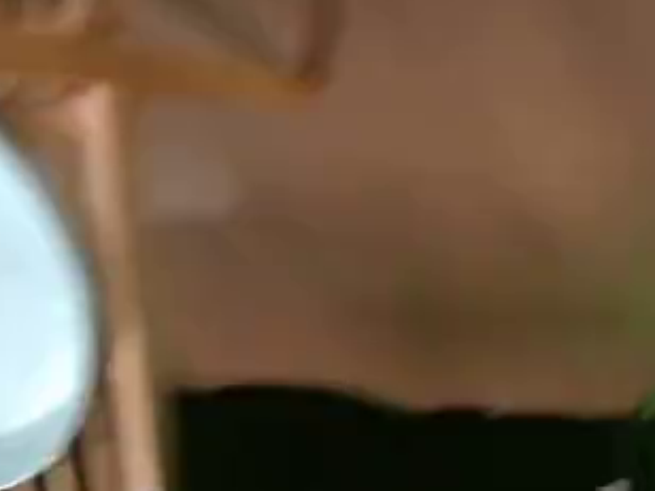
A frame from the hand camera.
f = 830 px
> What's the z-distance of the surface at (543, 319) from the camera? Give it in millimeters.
~633 millimetres
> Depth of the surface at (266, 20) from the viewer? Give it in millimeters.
~444 millimetres
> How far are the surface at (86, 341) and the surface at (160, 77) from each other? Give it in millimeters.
~109 millimetres
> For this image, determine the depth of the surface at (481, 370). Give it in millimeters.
~721 millimetres
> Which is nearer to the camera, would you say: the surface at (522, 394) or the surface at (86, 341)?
the surface at (86, 341)
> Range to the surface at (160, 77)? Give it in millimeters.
~333 millimetres
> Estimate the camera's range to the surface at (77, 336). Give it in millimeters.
~321 millimetres
